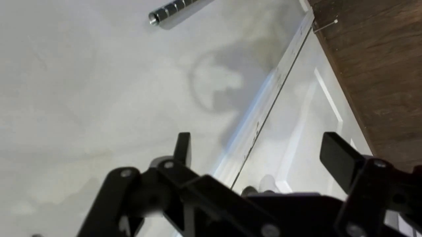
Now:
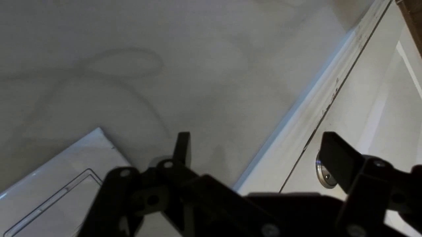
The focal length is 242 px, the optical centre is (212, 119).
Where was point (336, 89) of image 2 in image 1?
[257, 132]
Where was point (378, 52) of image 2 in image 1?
[296, 85]
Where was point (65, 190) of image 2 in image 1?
out of view
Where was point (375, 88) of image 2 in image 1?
[293, 118]
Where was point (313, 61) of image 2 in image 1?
[235, 112]
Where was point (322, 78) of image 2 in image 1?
[243, 128]
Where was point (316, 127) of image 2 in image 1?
[238, 173]
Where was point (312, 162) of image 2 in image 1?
hidden
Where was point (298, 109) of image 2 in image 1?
[221, 163]
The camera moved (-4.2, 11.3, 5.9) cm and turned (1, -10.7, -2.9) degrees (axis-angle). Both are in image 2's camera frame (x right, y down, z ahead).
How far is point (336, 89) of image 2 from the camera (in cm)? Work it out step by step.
Same point in image 1: (257, 132)
Lens distortion: small
Corrected for the turn = (257, 132) rotated by (-1, 10.7, 2.9) degrees = (305, 141)
Parallax in y = 141 - 89 = 52 px
Pixels from centre = 141 - 119 = 22 px
Depth = (focal length * move down - pixels from centre * move ahead) / parallax = (242 * 11.3 - 22 * 5.9) / 52 = (2734.6 - 129.8) / 52 = 2604.8 / 52 = 50.1 cm
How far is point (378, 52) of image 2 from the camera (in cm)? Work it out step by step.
Same point in image 1: (296, 85)
Lens distortion: small
Corrected for the turn = (296, 85) rotated by (-1, 10.7, 2.9) degrees = (352, 92)
Parallax in y = 92 - 52 = 40 px
Pixels from centre = 92 - 119 = -27 px
Depth = (focal length * move down - pixels from centre * move ahead) / parallax = (242 * 11.3 - (-27) * 5.9) / 40 = (2734.6 - (-159.3)) / 40 = 2893.9 / 40 = 72.3 cm
